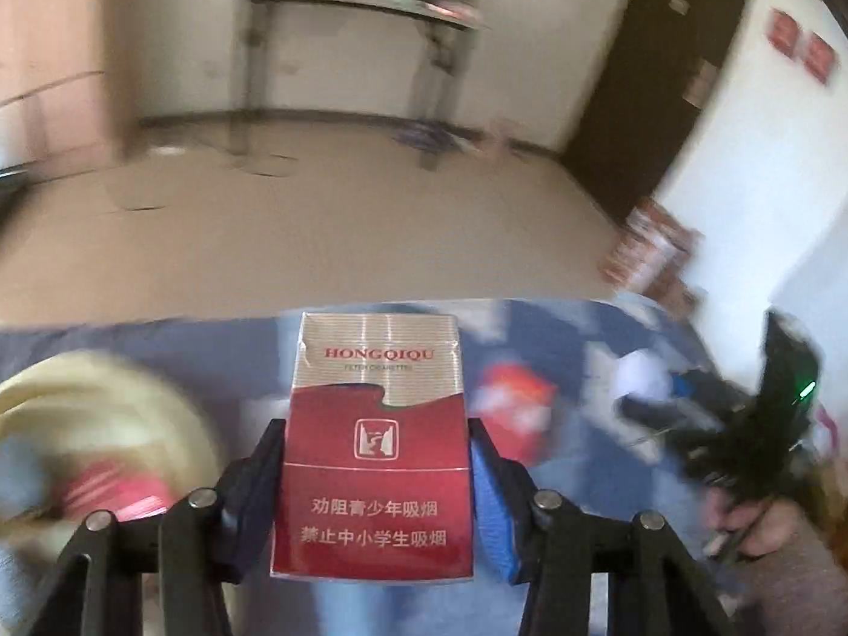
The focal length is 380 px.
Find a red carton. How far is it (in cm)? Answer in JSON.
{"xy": [375, 493], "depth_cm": 9.5}
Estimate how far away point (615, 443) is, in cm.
33.2
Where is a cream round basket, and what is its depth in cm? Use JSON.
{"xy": [82, 408], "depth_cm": 23.5}
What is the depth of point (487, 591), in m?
0.244
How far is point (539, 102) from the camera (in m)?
1.677
